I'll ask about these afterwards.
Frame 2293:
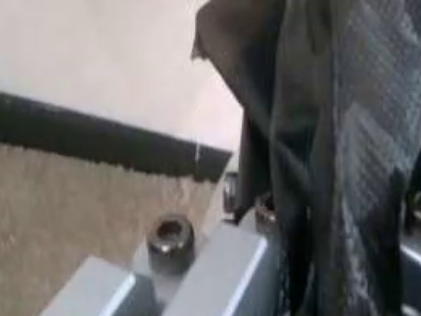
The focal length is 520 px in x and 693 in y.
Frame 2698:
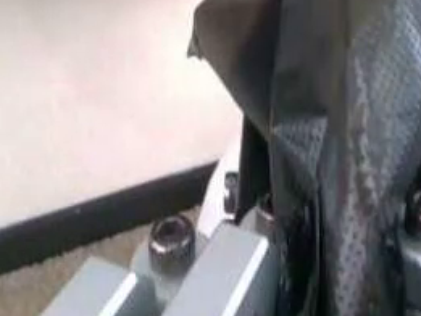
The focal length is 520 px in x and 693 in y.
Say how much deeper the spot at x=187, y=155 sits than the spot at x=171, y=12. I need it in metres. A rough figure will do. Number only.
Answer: 0.13
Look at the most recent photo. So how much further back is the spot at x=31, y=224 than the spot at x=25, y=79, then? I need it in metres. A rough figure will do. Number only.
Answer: 0.11
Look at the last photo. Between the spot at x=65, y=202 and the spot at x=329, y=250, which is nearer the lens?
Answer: spot at x=329, y=250
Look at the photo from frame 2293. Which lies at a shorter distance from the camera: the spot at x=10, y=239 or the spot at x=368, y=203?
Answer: spot at x=368, y=203
